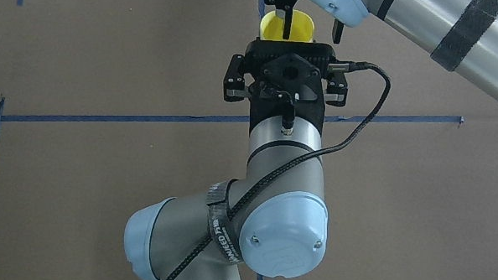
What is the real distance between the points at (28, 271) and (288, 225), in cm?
48.8
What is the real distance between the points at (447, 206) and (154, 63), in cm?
50.3
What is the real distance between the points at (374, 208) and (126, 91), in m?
0.42
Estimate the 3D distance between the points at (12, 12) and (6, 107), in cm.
18.3
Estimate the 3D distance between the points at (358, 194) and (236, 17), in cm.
36.3
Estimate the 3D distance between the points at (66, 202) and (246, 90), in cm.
35.6
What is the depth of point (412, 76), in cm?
92.8
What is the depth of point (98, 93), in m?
0.91
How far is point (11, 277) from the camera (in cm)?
80.8
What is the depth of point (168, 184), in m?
0.86
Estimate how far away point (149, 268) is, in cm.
55.7
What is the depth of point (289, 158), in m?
0.54
